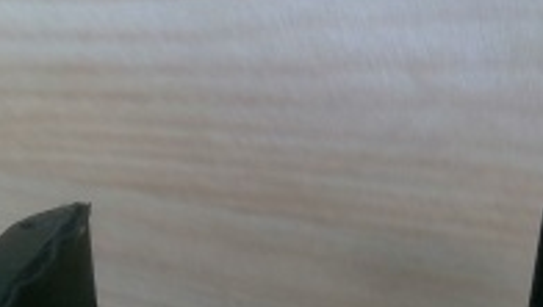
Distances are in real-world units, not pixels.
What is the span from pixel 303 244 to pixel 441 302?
34mm

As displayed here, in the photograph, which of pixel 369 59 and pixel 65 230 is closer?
pixel 65 230

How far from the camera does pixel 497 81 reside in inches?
5.26

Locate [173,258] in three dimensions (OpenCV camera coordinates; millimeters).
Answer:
(-22, 24, 135)

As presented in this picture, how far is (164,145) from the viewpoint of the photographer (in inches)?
5.34

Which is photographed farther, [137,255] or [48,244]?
[137,255]

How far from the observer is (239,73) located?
135mm

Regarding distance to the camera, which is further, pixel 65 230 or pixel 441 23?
pixel 441 23

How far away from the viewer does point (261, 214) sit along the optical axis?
0.135 metres

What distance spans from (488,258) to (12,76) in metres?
0.115

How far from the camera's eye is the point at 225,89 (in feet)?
0.445

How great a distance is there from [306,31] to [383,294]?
0.061 metres

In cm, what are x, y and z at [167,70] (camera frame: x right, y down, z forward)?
(-2.3, -1.8, 13.6)

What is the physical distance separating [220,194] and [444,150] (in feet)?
0.166

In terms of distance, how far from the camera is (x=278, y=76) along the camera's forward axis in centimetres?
13.5

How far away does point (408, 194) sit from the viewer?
0.134 metres

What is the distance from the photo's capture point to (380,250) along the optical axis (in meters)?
0.134

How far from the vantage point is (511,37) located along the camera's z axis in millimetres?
134

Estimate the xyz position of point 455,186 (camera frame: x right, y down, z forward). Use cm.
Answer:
(4.1, 0.8, 13.3)

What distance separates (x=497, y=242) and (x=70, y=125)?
0.099 metres
